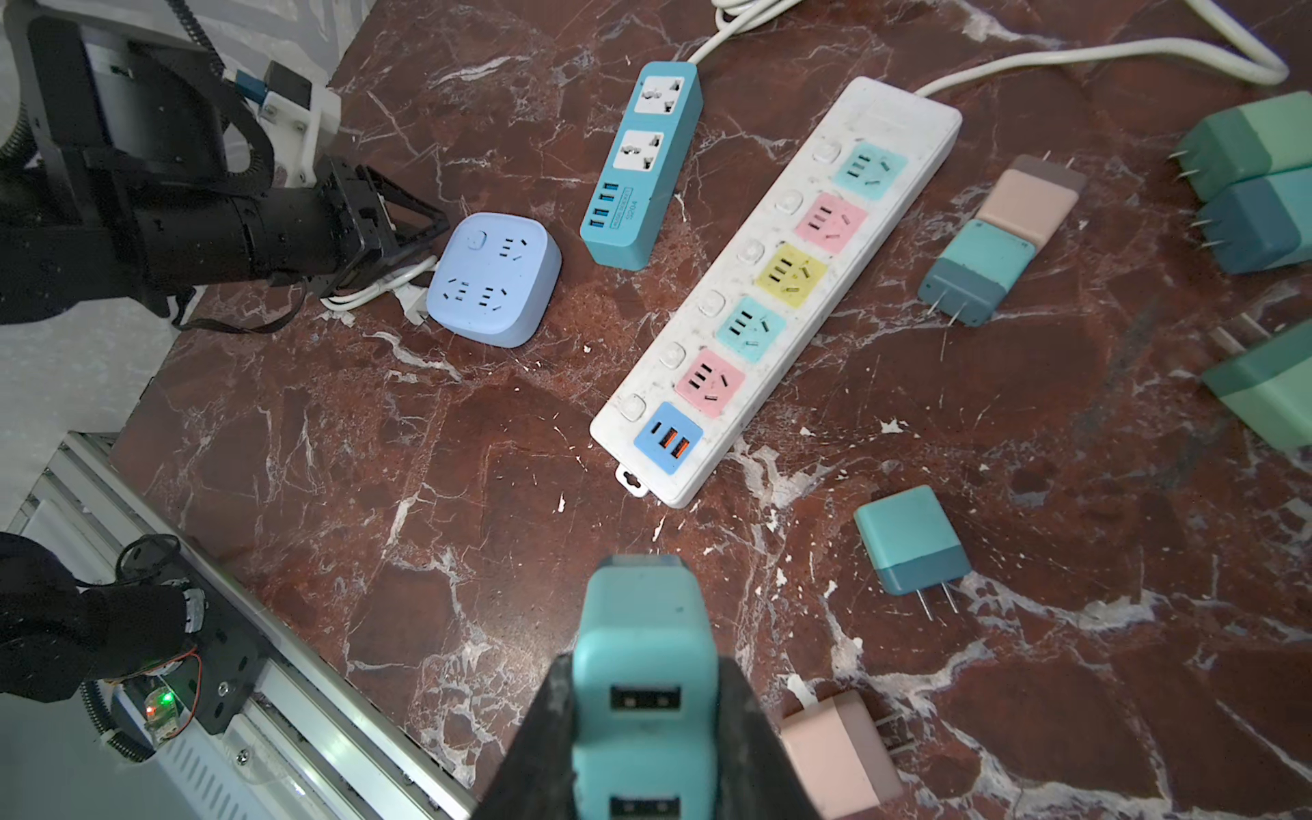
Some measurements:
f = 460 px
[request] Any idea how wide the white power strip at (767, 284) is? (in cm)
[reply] Best guess: 7.9 cm.
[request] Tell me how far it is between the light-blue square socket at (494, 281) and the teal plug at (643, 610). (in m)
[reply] That's roughly 0.333 m.
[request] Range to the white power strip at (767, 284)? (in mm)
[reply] Estimated at 303 mm.
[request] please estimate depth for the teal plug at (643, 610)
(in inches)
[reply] It's 3.4 in away.
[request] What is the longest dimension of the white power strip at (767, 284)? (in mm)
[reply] Approximately 313 mm.
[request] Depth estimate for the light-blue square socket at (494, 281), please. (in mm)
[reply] 369 mm or so.
